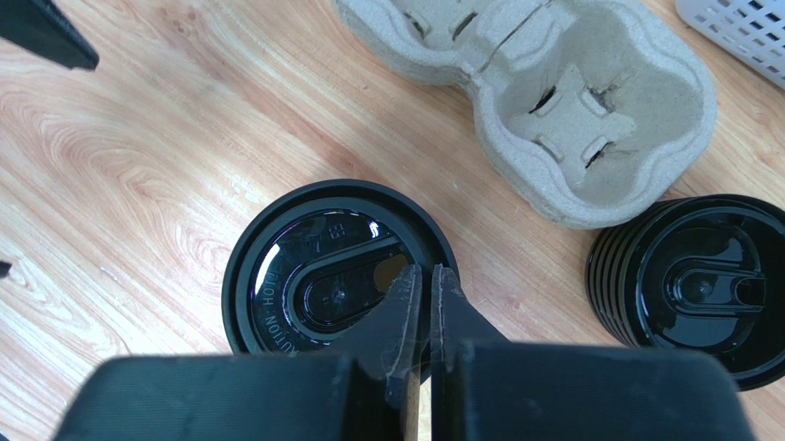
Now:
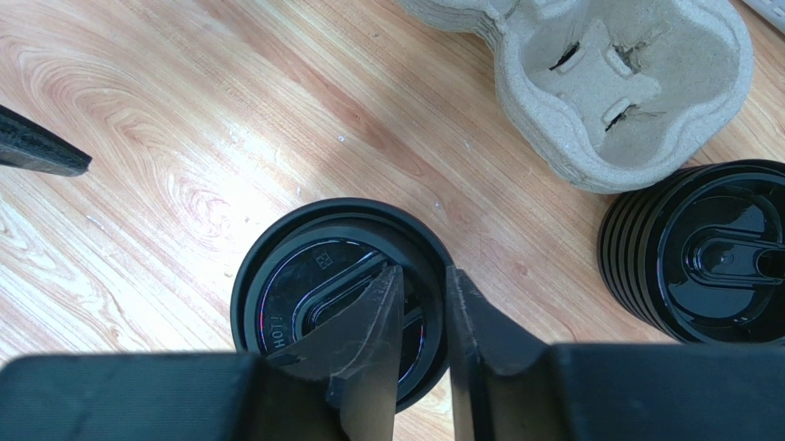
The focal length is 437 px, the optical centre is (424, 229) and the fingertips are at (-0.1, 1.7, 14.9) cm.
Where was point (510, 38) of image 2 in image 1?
[484, 90]
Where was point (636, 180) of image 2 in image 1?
[612, 217]
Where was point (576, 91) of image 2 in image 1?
[555, 132]
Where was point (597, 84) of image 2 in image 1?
[575, 124]
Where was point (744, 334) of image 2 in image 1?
[728, 362]
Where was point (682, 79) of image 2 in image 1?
[654, 117]
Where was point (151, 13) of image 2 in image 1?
[158, 78]
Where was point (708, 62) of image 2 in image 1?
[675, 102]
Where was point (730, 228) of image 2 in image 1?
[708, 258]
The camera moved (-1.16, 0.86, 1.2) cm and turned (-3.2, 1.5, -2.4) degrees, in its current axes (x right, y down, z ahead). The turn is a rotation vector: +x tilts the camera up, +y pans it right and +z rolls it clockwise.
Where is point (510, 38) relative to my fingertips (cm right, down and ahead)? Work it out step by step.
Same point in image 1: (484, 90)
Lens distortion: small
With the camera's turn undone = (484, 90) rotated by (3.2, -1.5, 2.4) degrees = (480, 66)
Parallax in x = 480 − 510 = -30 px
Pixels from centre = 480 − 424 = 56 px
Depth = (focal length × move right − pixels from centre × move ahead) ÷ parallax = (437 × (-1.16) − 56 × 1.2) ÷ (-30) = (-506.92 − 67.2) ÷ (-30) = -574.12 ÷ (-30) = 19.1 cm
Right of the camera = (x − centre x) × depth ÷ focal length = (510 − 424) × 19.1 ÷ 437 = 3.8 cm
Down from the camera = (y − centre y) × depth ÷ focal length = (38 − 229) × 19.1 ÷ 437 = -8.3 cm
From the fingertips = (right, down, depth) − fingertips = (3.8, -8.3, 19.1) − (-0.1, 1.7, 14.9) = (3.9, -10.0, 4.2) cm
Between the fingers? no
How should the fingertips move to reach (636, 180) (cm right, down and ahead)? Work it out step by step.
Same point in image 1: (612, 217)
Lens distortion: small
With the camera's turn undone = (612, 217) rotated by (3.2, -1.5, 2.4) degrees = (600, 200)
Parallax in x = 600 − 636 = -36 px
Pixels from centre = 600 − 424 = 176 px
Depth = (focal length × move right − pixels from centre × move ahead) ÷ parallax = (437 × (-1.16) − 176 × 1.2) ÷ (-36) = (-506.92 − 211.2) ÷ (-36) = -718.12 ÷ (-36) = 19.9 cm
Right of the camera = (x − centre x) × depth ÷ focal length = (636 − 424) × 19.9 ÷ 437 = 9.7 cm
Down from the camera = (y − centre y) × depth ÷ focal length = (180 − 229) × 19.9 ÷ 437 = -2.2 cm
From the fingertips = (right, down, depth) − fingertips = (9.7, -2.2, 19.9) − (-0.1, 1.7, 14.9) = (9.8, -3.9, 5.0) cm
Between the fingers? no
